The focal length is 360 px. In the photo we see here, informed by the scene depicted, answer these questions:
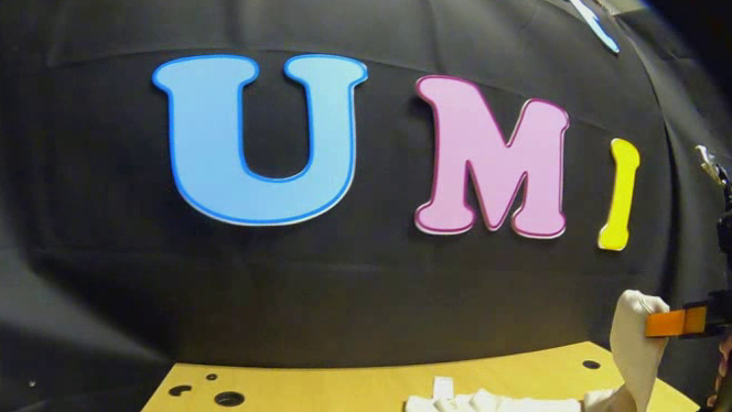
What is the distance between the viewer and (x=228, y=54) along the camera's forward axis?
51.0 cm

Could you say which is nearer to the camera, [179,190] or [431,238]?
[179,190]

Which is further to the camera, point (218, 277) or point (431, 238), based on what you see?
point (431, 238)

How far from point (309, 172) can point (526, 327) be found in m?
0.609

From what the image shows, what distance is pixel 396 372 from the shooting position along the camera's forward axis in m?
0.646

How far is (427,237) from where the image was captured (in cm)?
62.0

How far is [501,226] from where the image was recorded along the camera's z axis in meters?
0.649

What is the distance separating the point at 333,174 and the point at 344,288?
0.727 ft

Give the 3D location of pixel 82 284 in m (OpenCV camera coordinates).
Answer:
(-0.501, 0.148, 0.466)

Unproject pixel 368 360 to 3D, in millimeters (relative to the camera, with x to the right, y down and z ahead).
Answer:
(24, 346, 656)

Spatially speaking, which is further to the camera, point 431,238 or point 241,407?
point 431,238

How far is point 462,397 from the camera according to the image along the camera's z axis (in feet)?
1.815

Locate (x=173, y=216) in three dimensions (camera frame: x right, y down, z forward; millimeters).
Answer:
(-305, 12, 505)

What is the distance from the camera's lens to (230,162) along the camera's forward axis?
1.696 ft

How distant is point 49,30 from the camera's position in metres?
0.405

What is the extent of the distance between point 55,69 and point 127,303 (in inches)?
21.17

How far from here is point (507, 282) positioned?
2.223 ft

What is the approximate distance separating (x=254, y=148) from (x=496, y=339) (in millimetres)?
656

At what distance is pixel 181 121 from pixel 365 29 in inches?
14.81

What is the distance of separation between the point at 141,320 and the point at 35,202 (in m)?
0.334

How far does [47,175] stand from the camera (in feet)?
1.413
